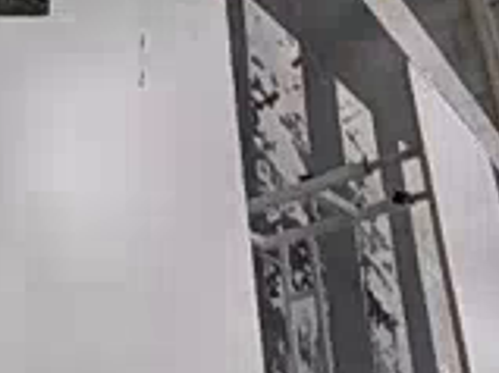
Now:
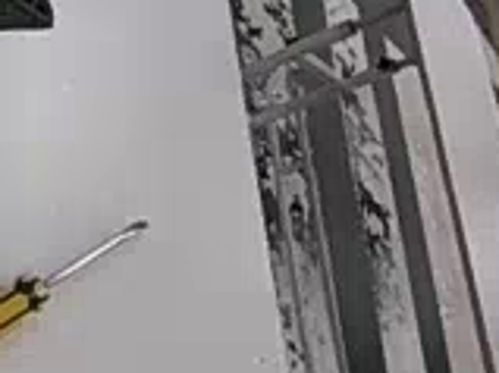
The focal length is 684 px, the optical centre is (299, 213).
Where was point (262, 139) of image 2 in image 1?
[271, 256]
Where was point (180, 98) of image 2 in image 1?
[197, 372]
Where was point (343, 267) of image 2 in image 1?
out of view
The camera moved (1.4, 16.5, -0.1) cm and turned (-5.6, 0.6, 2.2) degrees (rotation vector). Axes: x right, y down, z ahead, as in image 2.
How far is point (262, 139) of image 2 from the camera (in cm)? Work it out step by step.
In image 1: (271, 256)
Lens distortion: small
Without the rotation = (271, 256) rotated by (5.6, -0.6, -2.2) degrees = (264, 190)
Parallax in y = 190 - 139 = 51 px
Pixels from centre = 190 - 213 = -23 px
Depth = (focal length * move down - pixels from centre * move ahead) / parallax = (684 * 16.5 - (-23) * (-0.1)) / 51 = (11286 - 2.3) / 51 = 11283.7 / 51 = 221.2 cm
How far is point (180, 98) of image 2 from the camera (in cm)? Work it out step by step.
In image 1: (197, 372)
Lens distortion: small
Without the rotation = (197, 372) rotated by (5.6, -0.6, -2.2) degrees = (196, 307)
Parallax in y = 307 - 98 = 209 px
Pixels from centre = 307 - 213 = 94 px
Depth = (focal length * move down - pixels from centre * move ahead) / parallax = (684 * 16.5 - 94 * (-0.1)) / 209 = (11286 - (-9.4)) / 209 = 11295.4 / 209 = 54.0 cm
